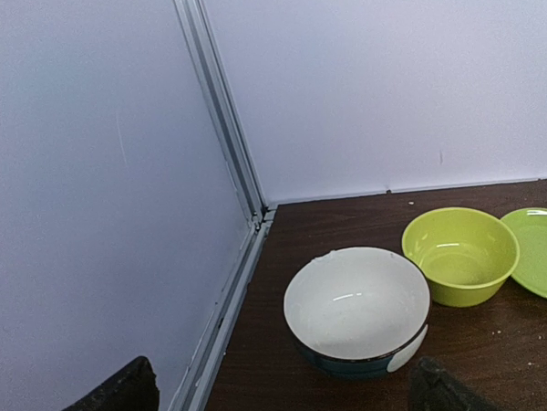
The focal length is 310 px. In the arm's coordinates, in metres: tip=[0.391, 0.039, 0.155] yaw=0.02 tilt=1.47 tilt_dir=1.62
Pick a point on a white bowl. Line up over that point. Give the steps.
White bowl: pixel (357, 302)
Where the gripper would land: below the picture
Error right in the picture ≈ 0.042 m
Error up in the picture ≈ 0.137 m
Picture right, in the arm's axes = (cos(yaw), sin(yaw)) = (cos(0.02), sin(0.02)) = (1.000, 0.020)
Picture up, in the arm's axes = (-sin(yaw), cos(yaw)) = (-0.020, 1.000)
Move = error right × picture right + error up × picture up = 0.042 × (1.000, 0.020) + 0.137 × (-0.020, 1.000) = (0.039, 0.138) m
New position = tip + move = (0.391, 0.039) + (0.039, 0.138) = (0.430, 0.177) m
Distance to move = √(0.039² + 0.138²) = 0.143 m
Lined up already (within 0.02 m)? 0.143 ≥ 0.02, so no
